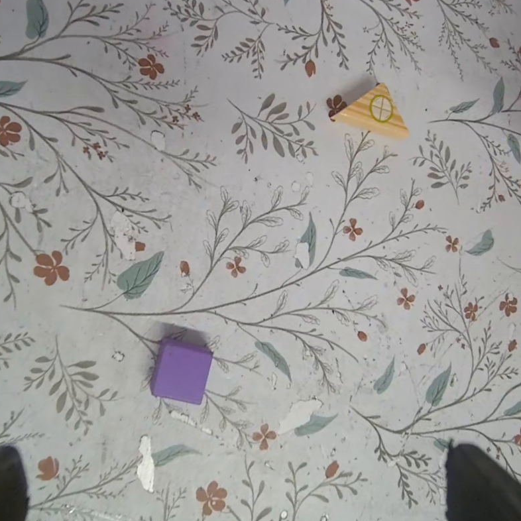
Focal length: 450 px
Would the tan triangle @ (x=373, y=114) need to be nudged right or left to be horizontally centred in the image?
left
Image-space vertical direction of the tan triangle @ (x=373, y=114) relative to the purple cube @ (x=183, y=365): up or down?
up
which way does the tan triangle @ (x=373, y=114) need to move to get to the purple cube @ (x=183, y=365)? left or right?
left
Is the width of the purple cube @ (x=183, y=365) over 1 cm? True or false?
True
